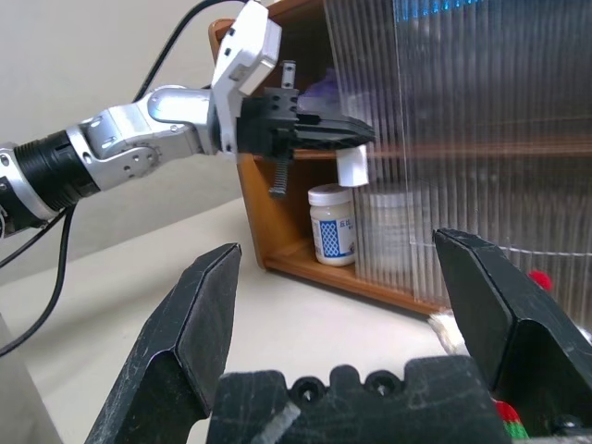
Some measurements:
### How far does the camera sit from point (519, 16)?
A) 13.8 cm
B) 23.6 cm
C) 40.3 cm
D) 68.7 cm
B

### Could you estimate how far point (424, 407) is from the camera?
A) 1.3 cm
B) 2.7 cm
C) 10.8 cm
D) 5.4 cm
D

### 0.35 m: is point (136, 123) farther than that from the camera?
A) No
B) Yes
A

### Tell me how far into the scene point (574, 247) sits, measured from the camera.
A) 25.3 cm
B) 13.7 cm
A

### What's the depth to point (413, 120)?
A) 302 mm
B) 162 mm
A

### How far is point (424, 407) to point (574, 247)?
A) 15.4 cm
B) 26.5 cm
B

